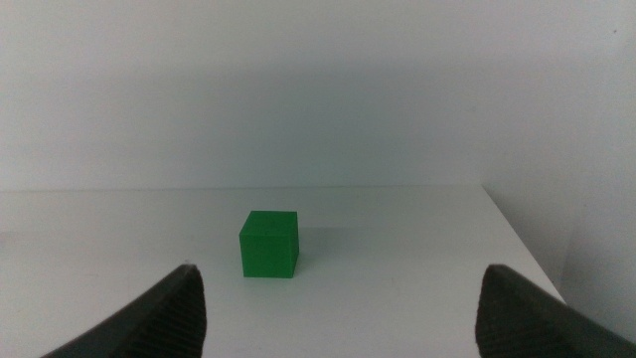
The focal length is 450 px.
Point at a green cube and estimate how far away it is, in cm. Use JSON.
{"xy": [268, 235], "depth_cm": 43.5}
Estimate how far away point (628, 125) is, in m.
0.550
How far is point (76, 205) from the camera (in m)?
0.627
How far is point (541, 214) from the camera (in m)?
0.666
